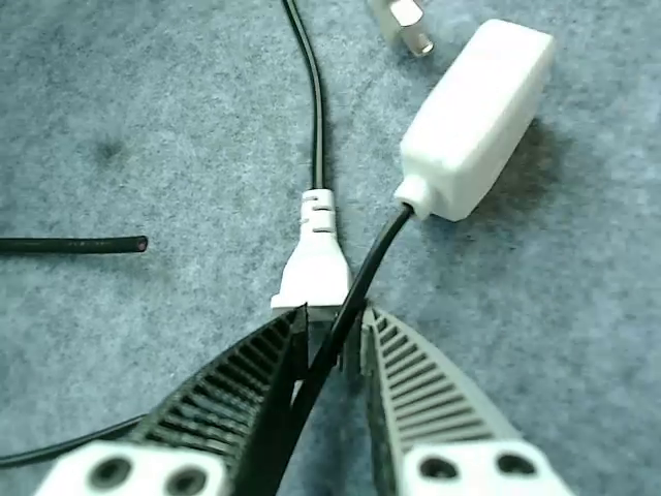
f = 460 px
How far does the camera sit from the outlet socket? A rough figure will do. 11 centimeters.
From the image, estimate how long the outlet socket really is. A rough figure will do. 5 centimeters.
